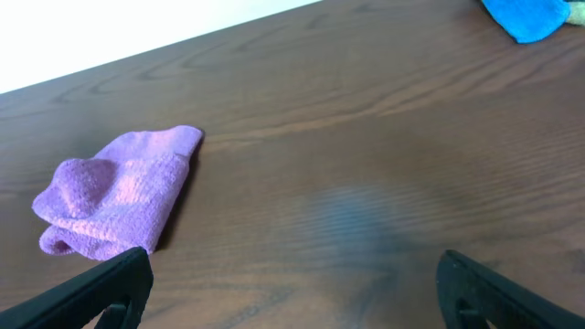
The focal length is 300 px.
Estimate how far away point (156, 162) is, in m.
0.342
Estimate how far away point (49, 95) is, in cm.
61.5
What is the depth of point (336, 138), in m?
0.340
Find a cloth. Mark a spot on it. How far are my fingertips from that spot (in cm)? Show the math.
Where the fingertips would meet: pixel (289, 271), depth ≈ 9.5 cm
Cloth: pixel (106, 200), depth ≈ 32.4 cm
Ahead = object depth - fingertip depth = 32.4 - 9.5 = 22.9 cm
Right of the fingertips ≈ -20.2 cm
Down from the fingertips ≈ 0.7 cm
Distance = sqrt(ahead^2 + right^2 + down^2) = sqrt(22.9^2 + (-20.2)^2 + 0.7^2) = 30.5 cm
